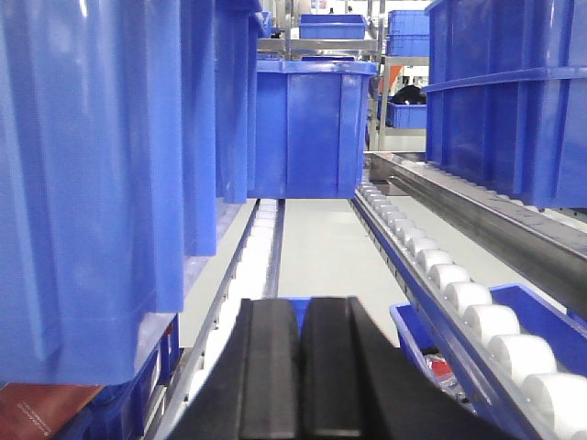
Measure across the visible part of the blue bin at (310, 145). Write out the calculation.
Physical size: about 17.5 cm
Opposite edges: (307, 197), (317, 62)
Size in the image = sqrt((317 - 307)^2 + (197 - 62)^2) = 135 px
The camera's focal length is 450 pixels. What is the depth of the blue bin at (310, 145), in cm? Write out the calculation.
Depth = focal length * physical size / size in the image = 450 * 17.5 / 135 = 58.3 cm
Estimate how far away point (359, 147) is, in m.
0.606
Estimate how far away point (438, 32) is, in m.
0.763
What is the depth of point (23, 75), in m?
0.155
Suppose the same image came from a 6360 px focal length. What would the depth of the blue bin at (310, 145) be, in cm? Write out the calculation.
Depth = focal length * physical size / size in the image = 6360 * 17.5 / 135 = 824.4 cm
